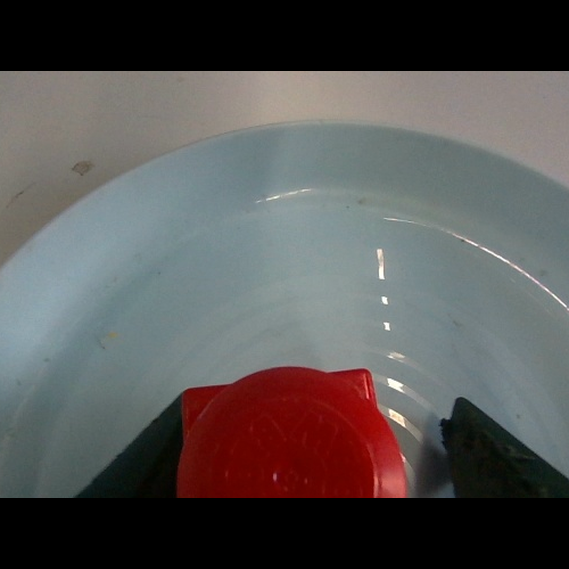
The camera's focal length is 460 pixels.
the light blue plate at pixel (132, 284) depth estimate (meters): 0.121
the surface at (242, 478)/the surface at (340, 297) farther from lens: surface at (340, 297)
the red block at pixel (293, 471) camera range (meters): 0.064
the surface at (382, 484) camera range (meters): 0.064
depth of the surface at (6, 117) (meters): 0.151
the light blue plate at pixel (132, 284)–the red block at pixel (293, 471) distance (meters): 0.075
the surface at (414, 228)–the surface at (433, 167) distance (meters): 0.017
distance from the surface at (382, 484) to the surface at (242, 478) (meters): 0.020
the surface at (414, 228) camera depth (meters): 0.129
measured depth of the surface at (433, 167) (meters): 0.126
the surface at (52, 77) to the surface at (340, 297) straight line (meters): 0.127
